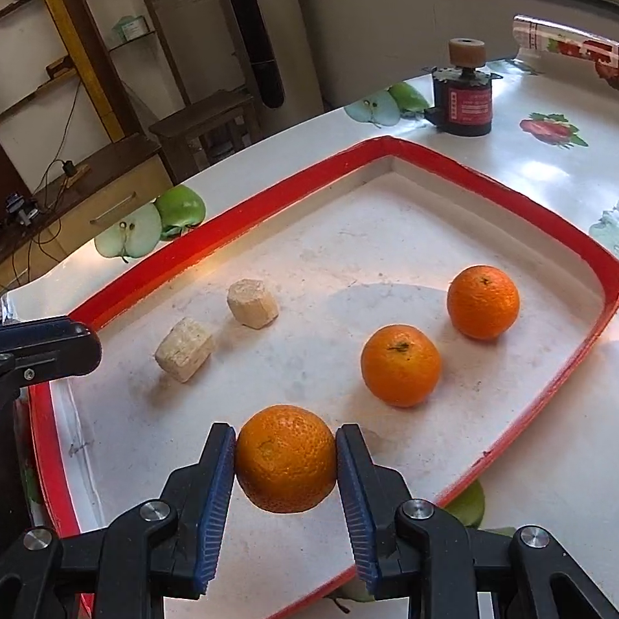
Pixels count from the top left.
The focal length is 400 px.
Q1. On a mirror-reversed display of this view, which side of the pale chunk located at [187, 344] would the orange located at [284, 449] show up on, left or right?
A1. left

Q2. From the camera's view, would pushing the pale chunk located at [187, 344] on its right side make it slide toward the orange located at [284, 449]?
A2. no

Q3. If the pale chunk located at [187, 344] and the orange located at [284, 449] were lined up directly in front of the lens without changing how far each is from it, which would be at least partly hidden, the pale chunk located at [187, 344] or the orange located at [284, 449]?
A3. the pale chunk

